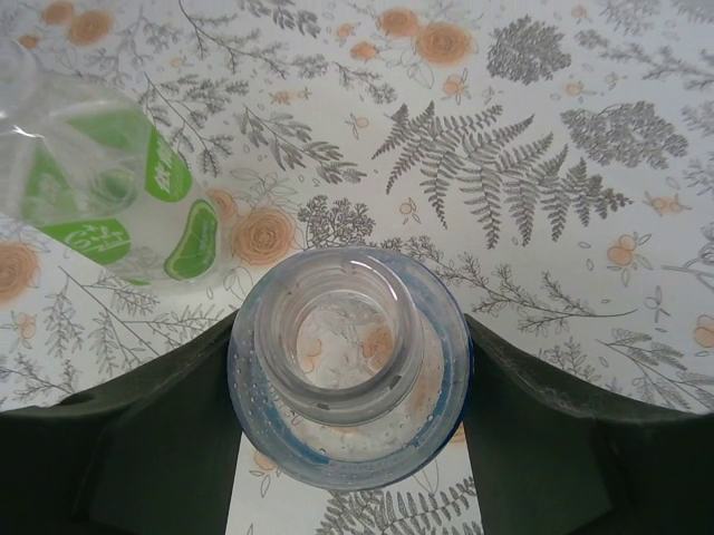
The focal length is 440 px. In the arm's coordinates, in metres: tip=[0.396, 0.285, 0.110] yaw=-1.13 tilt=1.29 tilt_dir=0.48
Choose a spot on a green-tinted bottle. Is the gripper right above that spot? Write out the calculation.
Green-tinted bottle: pixel (106, 195)
Spot straight below the gripper: (354, 322)
Error right in the picture ≈ -0.098 m
Error up in the picture ≈ 0.051 m
Picture right, in the arm's axes = (cos(yaw), sin(yaw)) = (cos(-1.13), sin(-1.13)) = (0.427, -0.904)
Picture up, in the arm's axes = (-sin(yaw), cos(yaw)) = (0.904, 0.427)
Move = error right × picture right + error up × picture up = -0.098 × (0.427, -0.904) + 0.051 × (0.904, 0.427) = (0.004, 0.110) m
New position = tip + move = (0.396, 0.285) + (0.004, 0.110) = (0.400, 0.395) m
Length of the move = √(0.004² + 0.110²) = 0.110 m
Lined up (within 0.02 m)? 0.110 ≥ 0.02, so no
